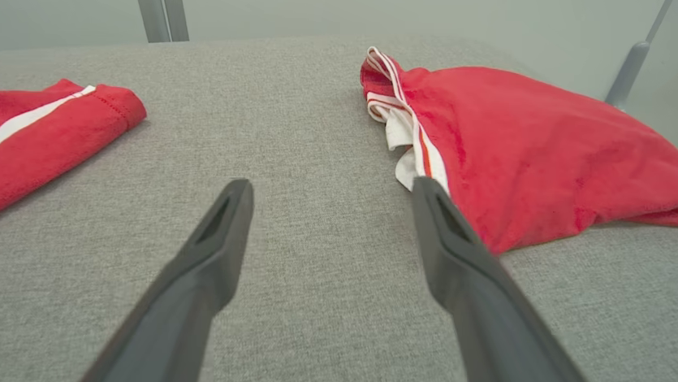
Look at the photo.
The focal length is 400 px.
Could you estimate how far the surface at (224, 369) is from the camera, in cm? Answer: Roughly 17.0 cm from the viewpoint.
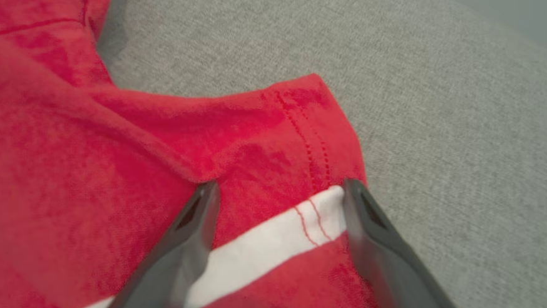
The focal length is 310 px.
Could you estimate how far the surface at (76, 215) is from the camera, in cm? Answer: Roughly 8.5 cm from the viewpoint.
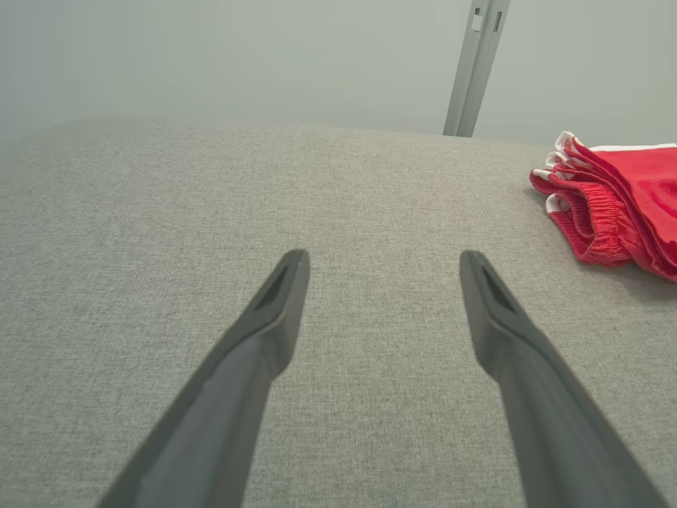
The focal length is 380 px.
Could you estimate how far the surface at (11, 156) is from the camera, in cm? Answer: Roughly 33.1 cm from the viewpoint.
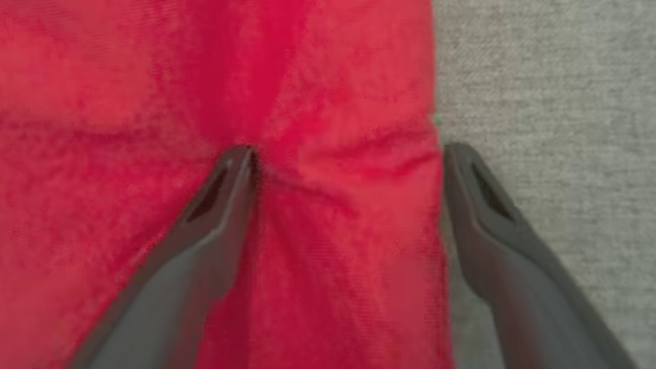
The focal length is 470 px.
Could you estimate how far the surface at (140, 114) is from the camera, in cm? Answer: Roughly 10.0 cm from the viewpoint.
